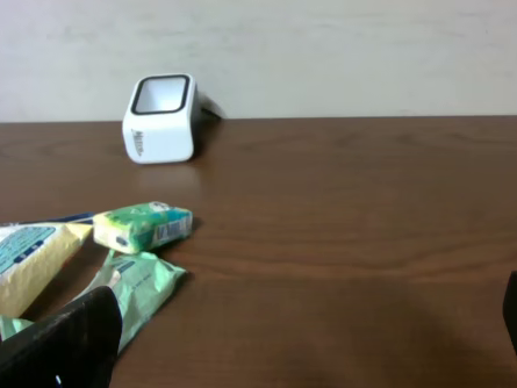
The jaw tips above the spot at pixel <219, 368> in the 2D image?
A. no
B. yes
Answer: B
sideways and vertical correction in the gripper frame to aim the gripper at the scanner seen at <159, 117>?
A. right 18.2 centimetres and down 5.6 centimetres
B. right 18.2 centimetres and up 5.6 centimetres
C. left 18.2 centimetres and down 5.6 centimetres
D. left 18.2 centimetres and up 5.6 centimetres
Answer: C
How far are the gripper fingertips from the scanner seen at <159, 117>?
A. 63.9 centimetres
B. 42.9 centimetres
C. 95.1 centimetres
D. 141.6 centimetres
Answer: B
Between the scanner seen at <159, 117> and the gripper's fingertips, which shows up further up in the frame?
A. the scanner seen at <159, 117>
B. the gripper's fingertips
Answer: A
